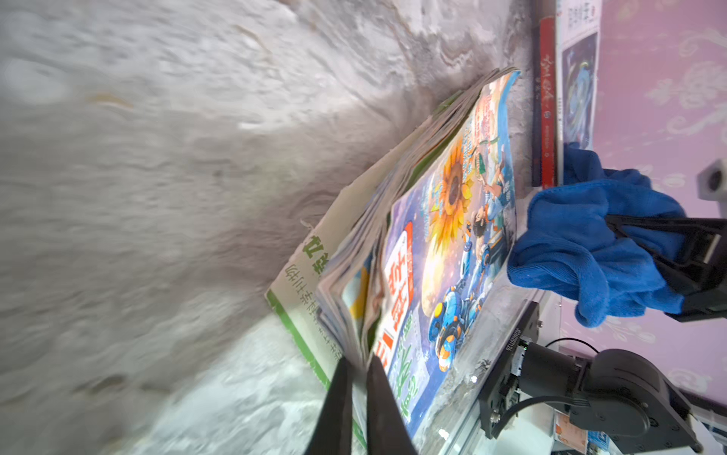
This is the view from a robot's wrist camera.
To bring the jaws onto the cover near 450,237 vertically in the wrist view, the gripper should travel 0.6 cm up.
Going by the hand-eye camera, the hand must shift toward the book near 571,35 up.
The axial distance from the jaws to the cloth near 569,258 is 12.1 cm.
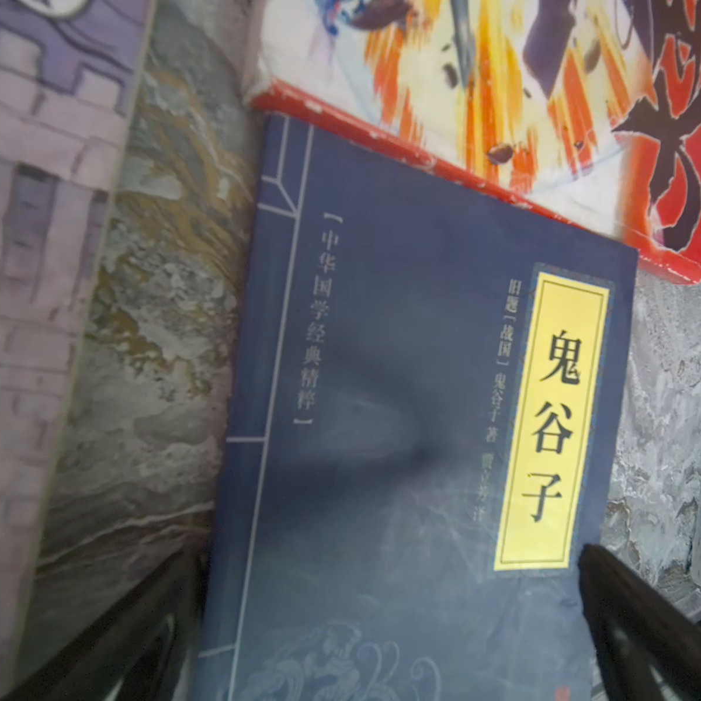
To bring the jaws onto the book near 434,334 vertically in the wrist view, the gripper should travel 4.1 cm up.
The axial distance from the jaws to the book near 434,334 is 3.6 cm.
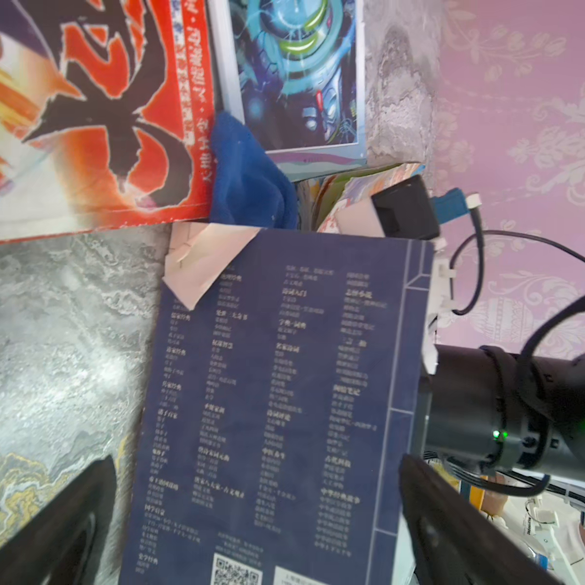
To bring the jaws onto the cloth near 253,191 vertically in the wrist view, the gripper should travel 4.7 cm up.
The axial distance from the jaws to the book near 282,397 is 5.3 cm.
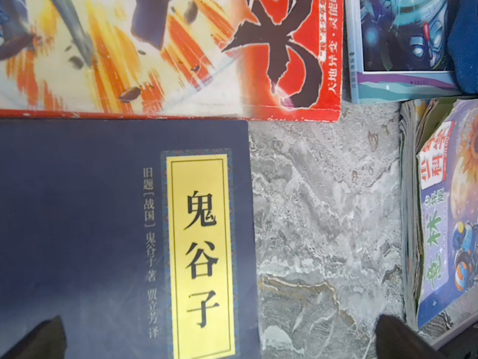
The axial distance from the jaws to the book near 90,222 is 4.8 cm.
